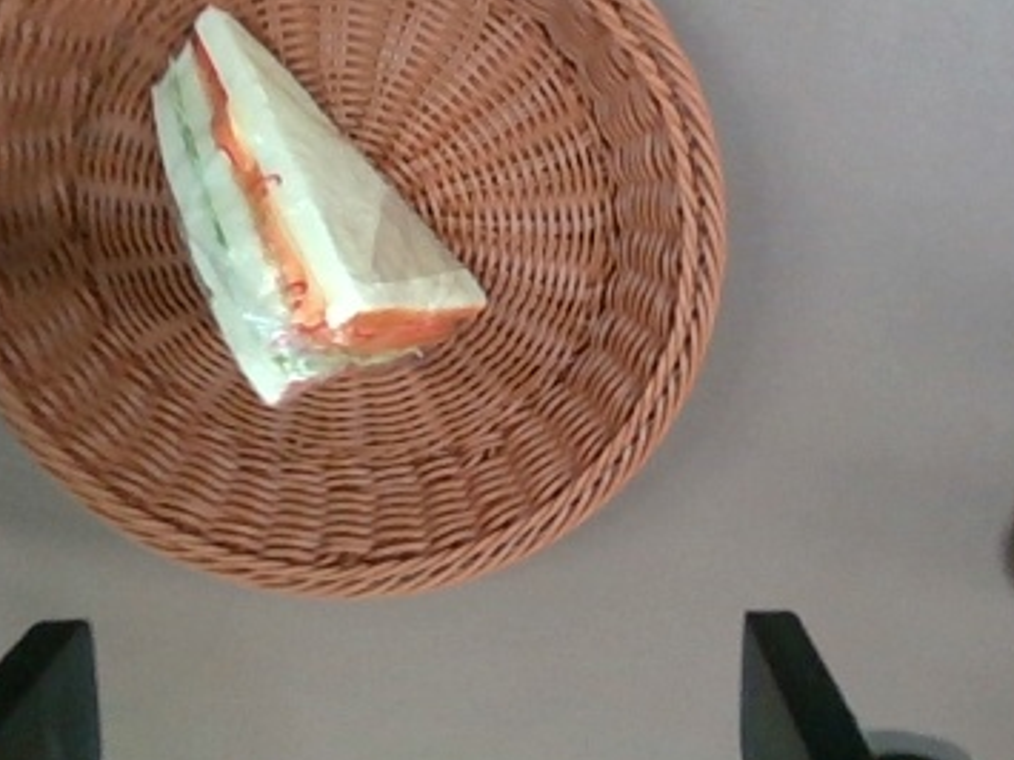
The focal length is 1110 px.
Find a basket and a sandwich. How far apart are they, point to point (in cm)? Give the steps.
Basket: pixel (475, 38), depth ≈ 41.9 cm
Sandwich: pixel (329, 278), depth ≈ 33.9 cm
Offset in the image plane ≈ 9.8 cm
Depth offset = 41.9 - 33.9 = 8.0 cm
Total distance = √(offset in the image plane² + depth offset²) = √(9.8² + 8.0²) = 12.7 cm
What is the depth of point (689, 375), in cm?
41.8
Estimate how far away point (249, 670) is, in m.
0.520
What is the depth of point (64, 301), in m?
0.441
